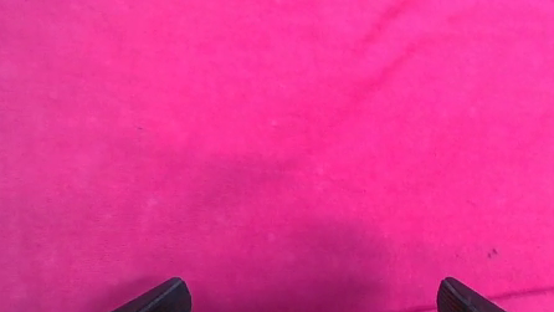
Input: Within 3.5 centimetres, is the end effector aimed at the red cloth near (x=312, y=123)?
Output: Yep
Input: What's the approach-axis offset to the red cloth near (x=312, y=123) from the fingertips? Answer in centimeters. Roughly is fine. Just the number.
Output: 6
